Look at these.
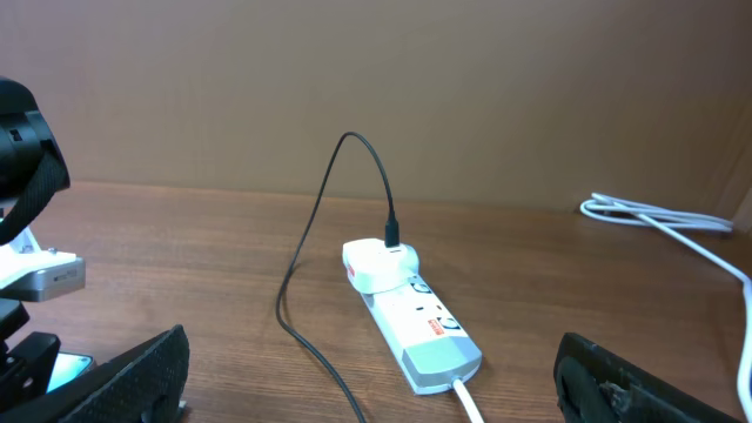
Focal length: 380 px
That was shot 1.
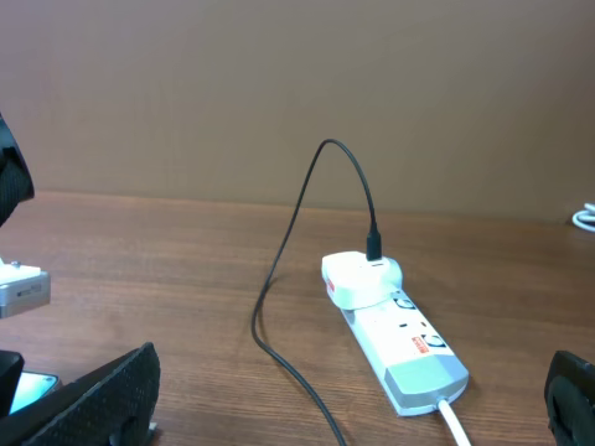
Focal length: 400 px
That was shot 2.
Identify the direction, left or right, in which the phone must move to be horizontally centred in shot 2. right
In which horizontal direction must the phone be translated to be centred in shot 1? right
